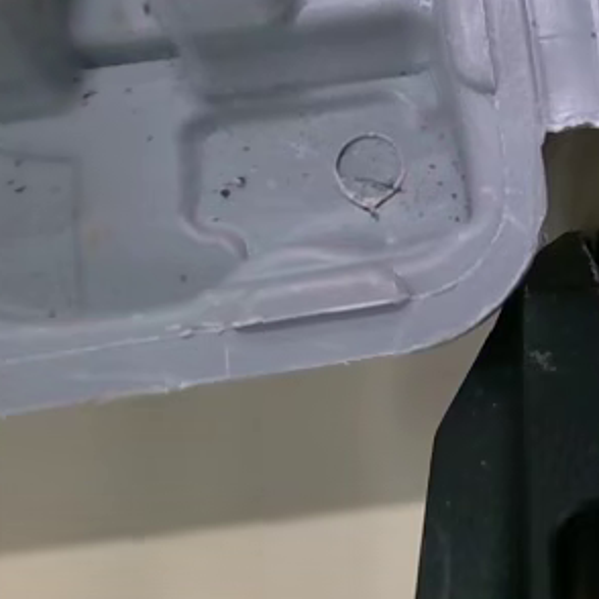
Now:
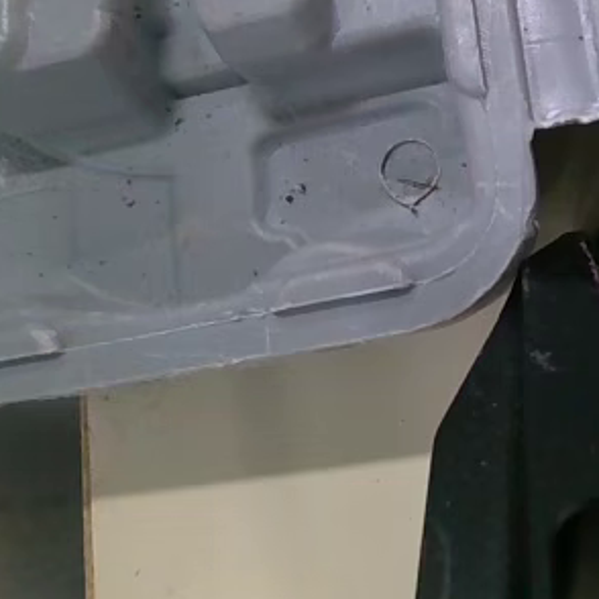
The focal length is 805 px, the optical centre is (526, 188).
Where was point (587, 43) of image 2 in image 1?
moved
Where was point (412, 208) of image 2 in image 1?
moved
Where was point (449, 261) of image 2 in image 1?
moved
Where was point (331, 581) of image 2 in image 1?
out of view
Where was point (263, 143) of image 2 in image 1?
moved
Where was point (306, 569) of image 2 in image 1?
out of view
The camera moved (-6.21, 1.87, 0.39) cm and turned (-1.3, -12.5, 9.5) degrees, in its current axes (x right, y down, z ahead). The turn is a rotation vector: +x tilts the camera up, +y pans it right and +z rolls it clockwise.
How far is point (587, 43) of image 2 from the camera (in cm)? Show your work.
Match in image 1: it moved, so can't triangulate
Estimated depth: about 8.4 cm
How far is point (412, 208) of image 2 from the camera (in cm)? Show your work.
Match in image 1: it moved, so can't triangulate
Estimated depth: about 9.9 cm
